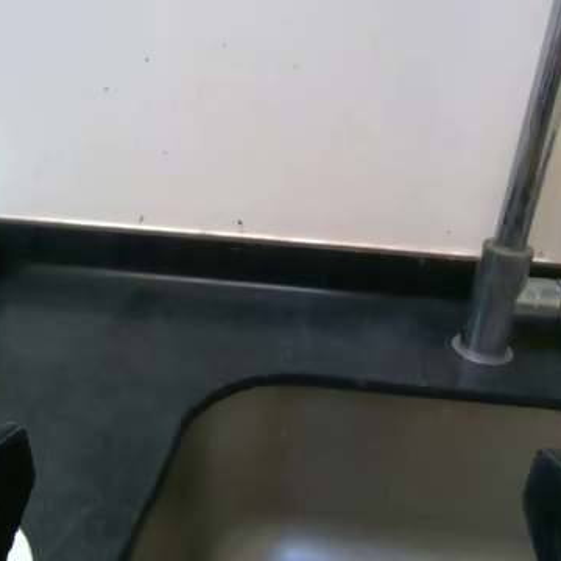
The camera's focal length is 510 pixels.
Q: To push the tap aside, should the gripper travel along the right or left part of the frame?
A) right B) left
A: A
Q: Would someone who claims the tap lies left of the image centre be mistaken?
A) yes B) no
A: A
